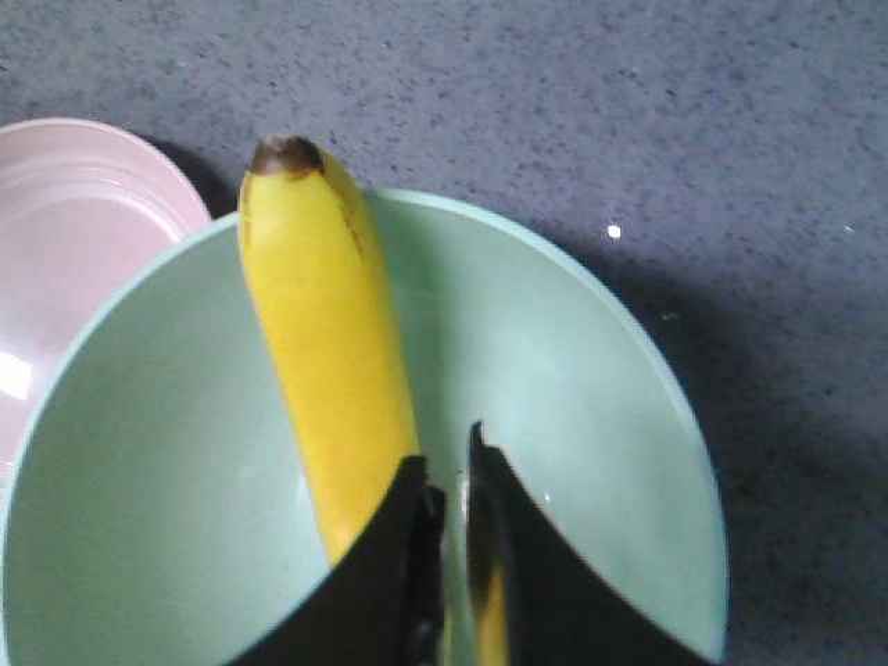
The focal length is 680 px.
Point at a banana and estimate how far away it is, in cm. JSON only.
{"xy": [312, 262], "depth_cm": 17.3}
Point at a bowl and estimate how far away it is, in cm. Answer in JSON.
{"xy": [161, 541], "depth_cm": 23.8}
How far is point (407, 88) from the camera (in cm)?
30.6
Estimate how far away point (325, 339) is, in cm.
18.8
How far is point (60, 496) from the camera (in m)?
0.209
